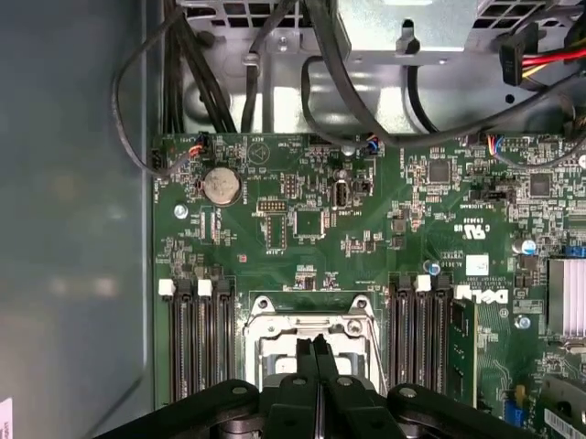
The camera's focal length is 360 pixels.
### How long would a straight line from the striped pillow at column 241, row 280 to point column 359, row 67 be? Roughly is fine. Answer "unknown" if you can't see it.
unknown

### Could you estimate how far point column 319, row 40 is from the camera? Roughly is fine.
approx. 133 millimeters

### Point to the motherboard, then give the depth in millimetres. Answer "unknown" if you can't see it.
column 365, row 265, 205 millimeters

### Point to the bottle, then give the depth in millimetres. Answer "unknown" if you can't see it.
unknown

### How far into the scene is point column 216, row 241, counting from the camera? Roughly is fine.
approx. 205 millimeters

